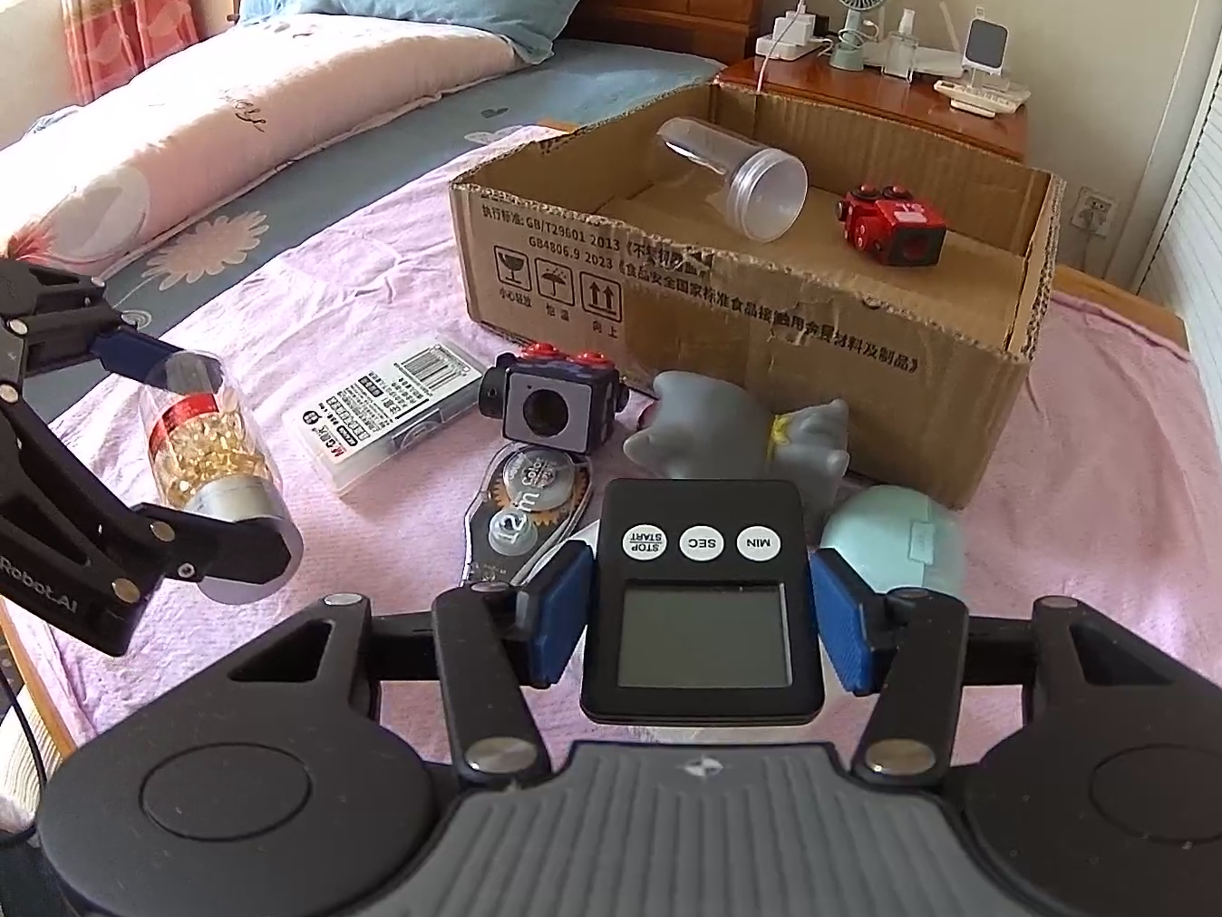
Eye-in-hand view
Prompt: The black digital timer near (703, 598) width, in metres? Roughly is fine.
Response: 0.04m

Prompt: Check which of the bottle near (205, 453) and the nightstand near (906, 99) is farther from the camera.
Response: The nightstand

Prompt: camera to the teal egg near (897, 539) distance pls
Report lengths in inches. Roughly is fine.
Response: 9in

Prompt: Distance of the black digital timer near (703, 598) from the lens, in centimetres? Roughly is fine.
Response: 11cm

